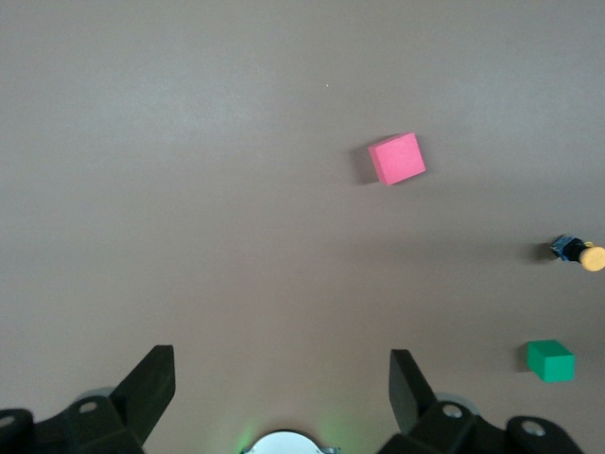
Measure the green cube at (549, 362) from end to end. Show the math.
Actual span ≈ 7.3 cm
Opposite edges: (549, 340), (549, 382)
Apparent span = 382 − 340 = 42 px
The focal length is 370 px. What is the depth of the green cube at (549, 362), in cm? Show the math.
Depth = focal length × actual span / apparent span = 370 × 7.3 / 42 = 64.3 cm
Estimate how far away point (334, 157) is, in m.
0.58
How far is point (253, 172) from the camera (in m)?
0.59
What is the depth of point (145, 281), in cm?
63.6
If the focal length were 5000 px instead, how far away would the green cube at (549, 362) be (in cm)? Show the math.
Depth = focal length × actual span / apparent span = 5000 × 7.3 / 42 = 869.0 cm
